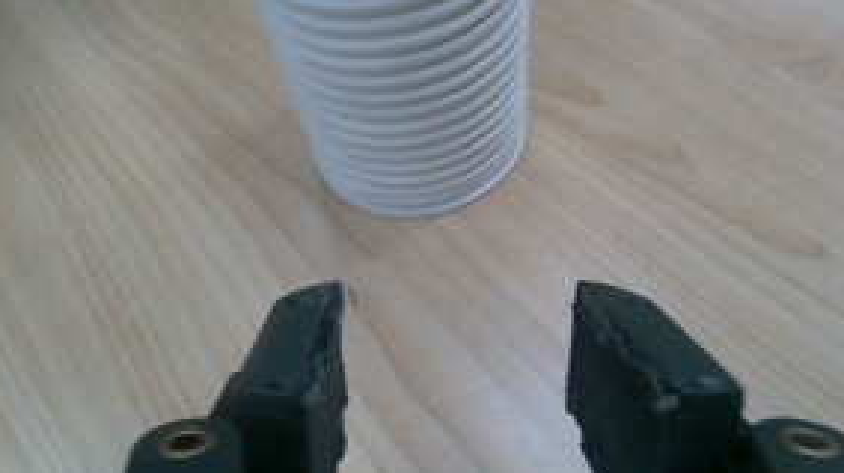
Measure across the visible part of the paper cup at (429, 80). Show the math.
Actual span ≈ 6.6 cm
Edge pixels: (286, 80), (524, 80)
Span in the image = 524 − 286 = 238 px
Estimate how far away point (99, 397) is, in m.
0.19
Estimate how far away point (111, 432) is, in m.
0.18
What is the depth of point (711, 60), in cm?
21.8
